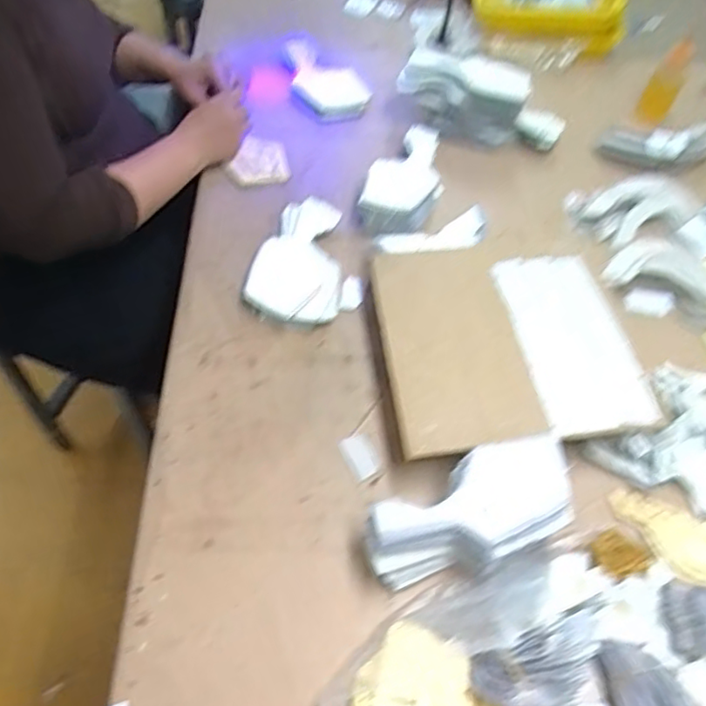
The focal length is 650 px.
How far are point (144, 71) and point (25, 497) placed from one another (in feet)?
2.963

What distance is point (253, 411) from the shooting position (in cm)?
72.2

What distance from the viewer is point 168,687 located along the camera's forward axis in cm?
57.3

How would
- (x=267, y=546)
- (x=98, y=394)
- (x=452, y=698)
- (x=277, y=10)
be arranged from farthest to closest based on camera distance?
(x=98, y=394) → (x=277, y=10) → (x=267, y=546) → (x=452, y=698)

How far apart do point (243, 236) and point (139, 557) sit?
1.331 ft

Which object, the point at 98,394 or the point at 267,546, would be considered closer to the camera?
the point at 267,546

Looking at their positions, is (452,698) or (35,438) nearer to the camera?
(452,698)

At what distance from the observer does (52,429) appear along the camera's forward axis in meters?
1.394

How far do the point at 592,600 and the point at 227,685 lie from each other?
34.0 cm

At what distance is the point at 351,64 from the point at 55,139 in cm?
47.2

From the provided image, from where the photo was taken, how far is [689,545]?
65.3 centimetres

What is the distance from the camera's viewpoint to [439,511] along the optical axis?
23.25 inches

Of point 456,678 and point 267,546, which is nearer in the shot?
point 456,678

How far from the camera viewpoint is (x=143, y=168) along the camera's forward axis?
2.724 ft

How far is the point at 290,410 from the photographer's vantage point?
0.724 metres

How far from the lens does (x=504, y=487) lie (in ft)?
1.986

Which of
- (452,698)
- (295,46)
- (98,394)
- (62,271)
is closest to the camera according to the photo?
(452,698)

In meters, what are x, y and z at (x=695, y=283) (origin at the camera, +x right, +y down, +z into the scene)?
(0.426, -0.086, 0.806)

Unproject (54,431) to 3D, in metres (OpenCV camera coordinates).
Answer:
(-0.644, 0.170, 1.398)

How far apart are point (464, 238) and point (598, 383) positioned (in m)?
0.248

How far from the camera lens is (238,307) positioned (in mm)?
780

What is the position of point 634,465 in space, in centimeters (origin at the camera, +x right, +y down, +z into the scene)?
(30.0, 11.9, 69.0)

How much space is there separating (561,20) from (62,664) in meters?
1.442
